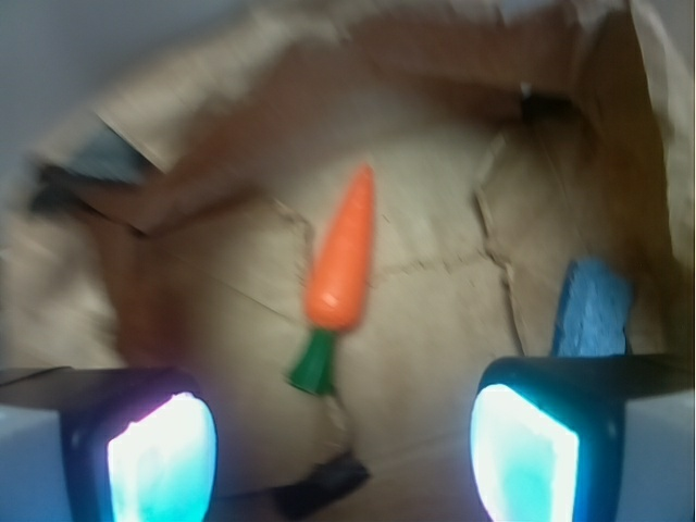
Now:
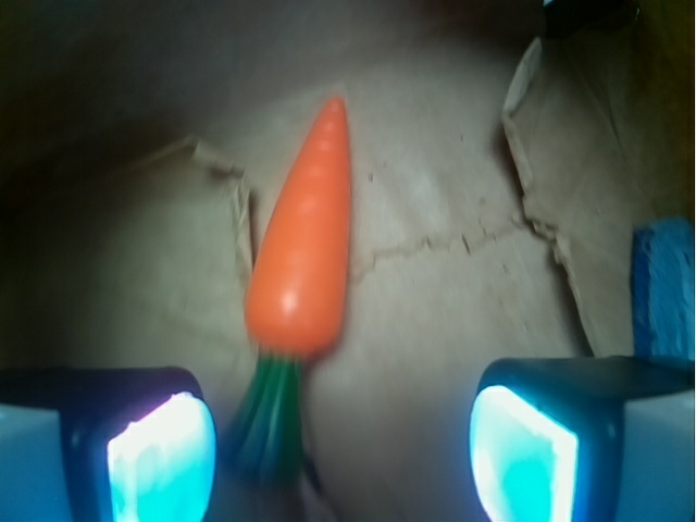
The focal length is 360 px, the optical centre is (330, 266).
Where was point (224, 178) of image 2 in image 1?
[292, 221]
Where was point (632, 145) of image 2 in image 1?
[576, 201]
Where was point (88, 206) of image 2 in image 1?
[206, 230]
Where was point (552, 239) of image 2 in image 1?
[505, 267]
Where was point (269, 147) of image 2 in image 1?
[321, 196]
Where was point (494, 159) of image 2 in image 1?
[471, 209]
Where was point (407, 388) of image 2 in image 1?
[400, 355]
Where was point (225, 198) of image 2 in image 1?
[292, 232]
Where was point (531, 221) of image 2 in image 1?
[491, 254]
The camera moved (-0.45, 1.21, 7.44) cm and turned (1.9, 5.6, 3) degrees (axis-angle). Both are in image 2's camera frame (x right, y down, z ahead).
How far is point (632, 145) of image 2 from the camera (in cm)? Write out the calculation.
Same point in image 1: (576, 201)
Lens distortion: too large to triangulate
Depth ≈ 13.1 cm
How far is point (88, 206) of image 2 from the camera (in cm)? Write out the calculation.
Same point in image 1: (206, 230)
Lens distortion: too large to triangulate
Depth ≈ 12.7 cm
